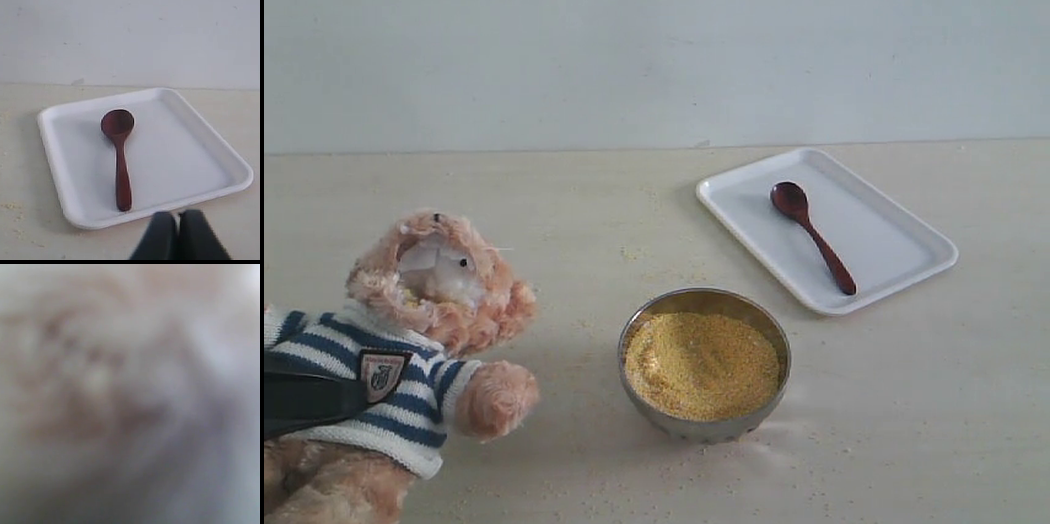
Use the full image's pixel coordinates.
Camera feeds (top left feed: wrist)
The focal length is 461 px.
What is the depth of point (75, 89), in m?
0.699
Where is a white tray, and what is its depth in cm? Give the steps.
Position in the image: (187, 155)
Opposite edges: (52, 174), (216, 132)
Span in the image = sqrt((216 - 52)**2 + (174 - 132)**2) = 169 px
Physical span ~ 19.5 cm
Distance = focal length * physical span / span in the image = 461 * 19.5 / 169 = 53.2 cm
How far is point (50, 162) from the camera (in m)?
0.509
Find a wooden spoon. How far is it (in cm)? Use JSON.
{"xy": [119, 159], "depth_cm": 51.2}
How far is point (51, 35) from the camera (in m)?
0.676
